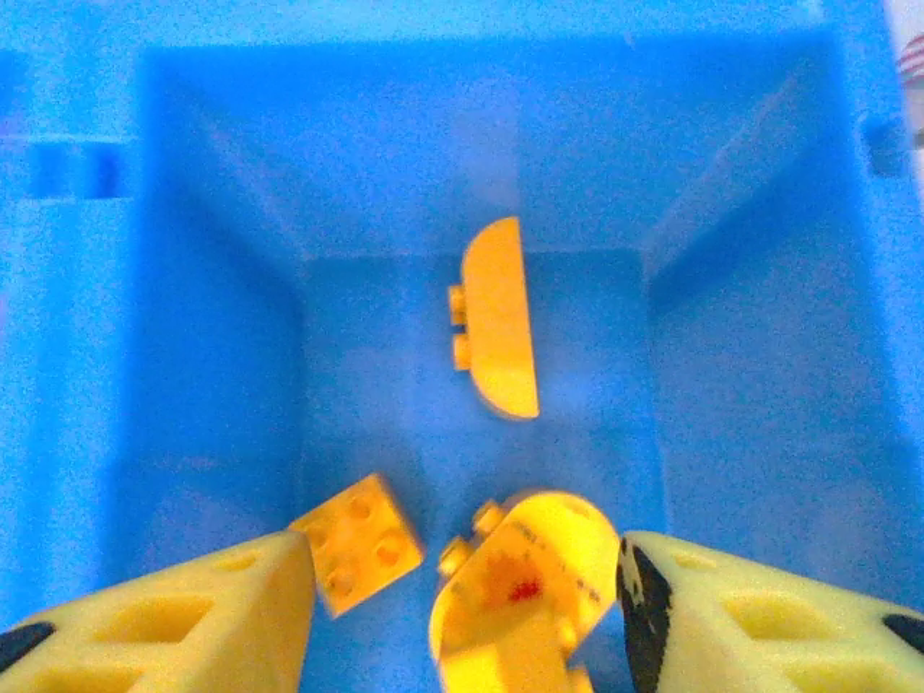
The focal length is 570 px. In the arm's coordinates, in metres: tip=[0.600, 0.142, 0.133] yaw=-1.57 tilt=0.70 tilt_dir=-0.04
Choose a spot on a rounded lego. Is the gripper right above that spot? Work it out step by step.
Rounded lego: at (536, 555)
Going straight down, the gripper lands at: (454, 524)
Offset right in the picture: about 0.022 m
Offset up in the picture: about -0.007 m
Picture right, in the arm's axes = (cos(yaw), sin(yaw)) = (cos(-1.57), sin(-1.57)) = (0.001, -1.000)
Picture up, in the arm's axes = (-sin(yaw), cos(yaw)) = (1.000, 0.001)
Move = offset right * picture right + offset up * picture up = 0.022 * (0.001, -1.000) + (-0.007) * (1.000, 0.001) = (-0.007, -0.022) m
New position = tip + move = (0.600, 0.142) + (-0.007, -0.022) = (0.593, 0.120) m
Length of the move = sqrt((-0.007)^2 + (-0.022)^2) = 0.023 m
Lined up (within 0.02 m)? 0.023 >= 0.02, so no
